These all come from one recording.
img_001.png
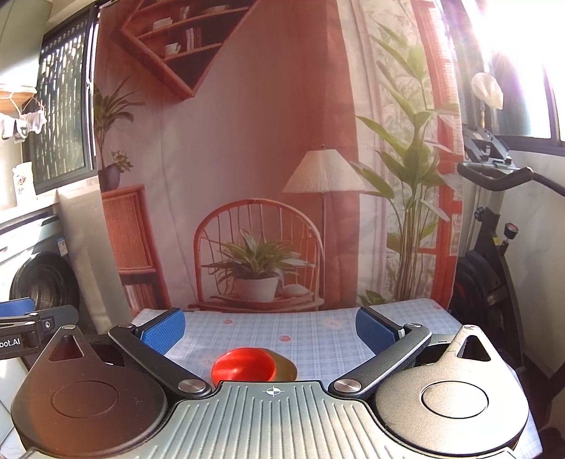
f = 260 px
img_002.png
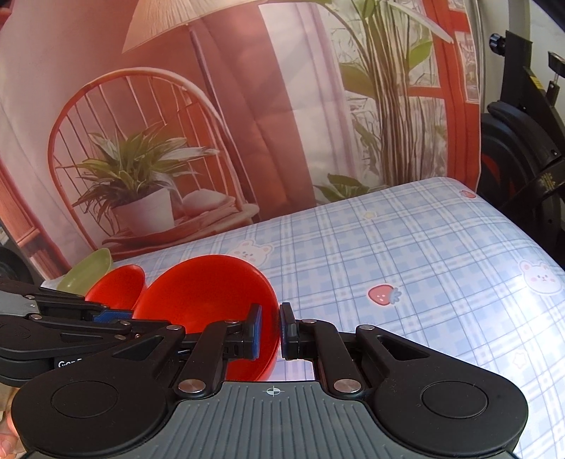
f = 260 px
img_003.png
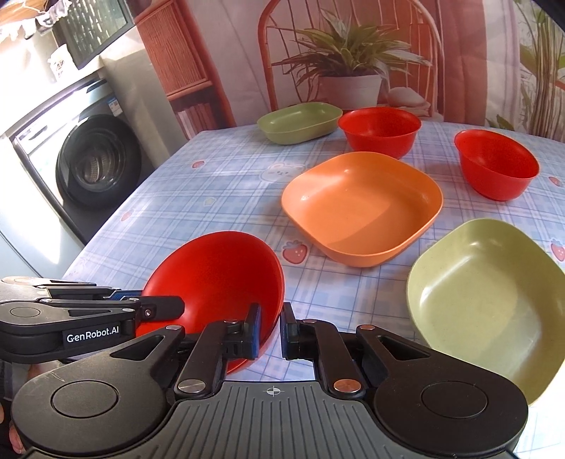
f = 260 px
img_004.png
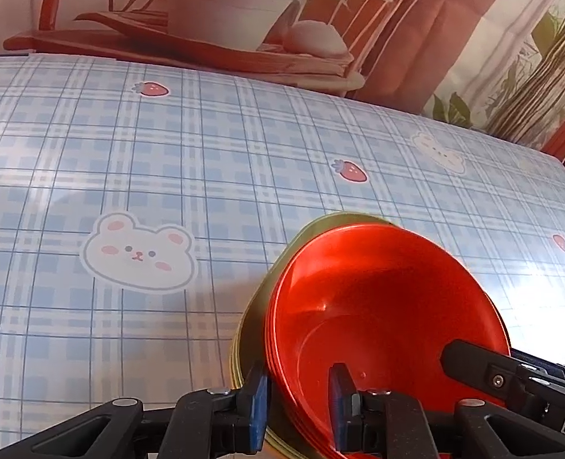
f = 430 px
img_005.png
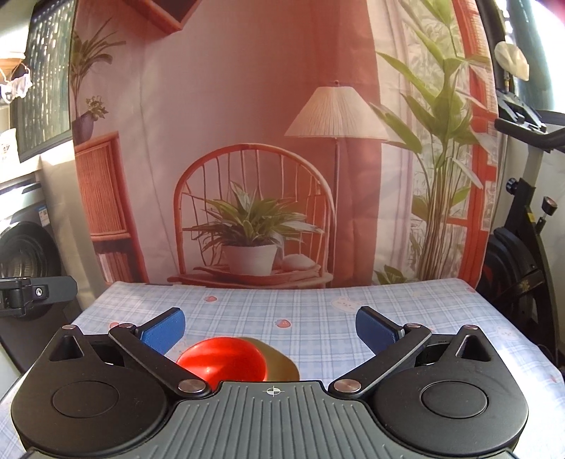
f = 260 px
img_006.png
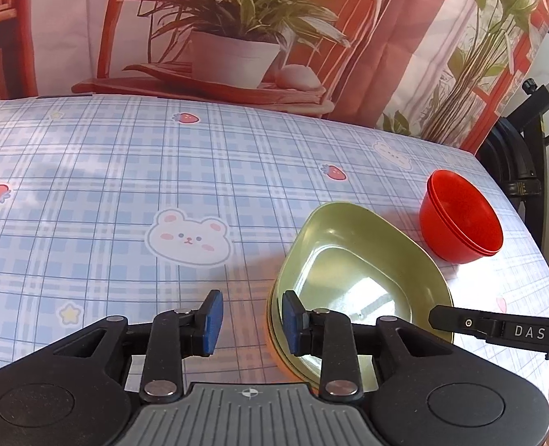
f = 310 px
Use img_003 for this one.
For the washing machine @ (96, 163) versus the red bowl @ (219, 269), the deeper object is the washing machine.
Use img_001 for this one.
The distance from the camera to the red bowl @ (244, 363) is 492 mm.
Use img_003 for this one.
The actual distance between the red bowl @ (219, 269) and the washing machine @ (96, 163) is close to 1332 mm.
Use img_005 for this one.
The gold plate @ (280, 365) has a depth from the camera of 315 mm.
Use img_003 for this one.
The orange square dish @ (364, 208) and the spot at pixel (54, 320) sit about 280 mm from each other.
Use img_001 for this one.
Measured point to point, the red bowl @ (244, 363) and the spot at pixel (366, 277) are 517 mm apart.
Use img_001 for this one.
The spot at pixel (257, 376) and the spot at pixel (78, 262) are 1432 mm apart.
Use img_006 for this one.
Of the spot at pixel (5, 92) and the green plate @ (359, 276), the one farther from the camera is the spot at pixel (5, 92).
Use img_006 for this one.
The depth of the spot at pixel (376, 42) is 454 mm.
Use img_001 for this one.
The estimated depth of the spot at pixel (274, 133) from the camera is 694 mm.
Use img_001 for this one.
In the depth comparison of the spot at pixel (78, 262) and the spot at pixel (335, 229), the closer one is the spot at pixel (335, 229).
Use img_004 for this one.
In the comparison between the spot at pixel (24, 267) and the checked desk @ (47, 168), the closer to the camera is the spot at pixel (24, 267).
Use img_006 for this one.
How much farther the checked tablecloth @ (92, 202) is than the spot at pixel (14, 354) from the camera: 95 mm.
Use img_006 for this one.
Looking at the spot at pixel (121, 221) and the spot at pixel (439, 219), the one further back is the spot at pixel (439, 219).
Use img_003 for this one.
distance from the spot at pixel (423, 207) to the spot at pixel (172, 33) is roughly 704 mm
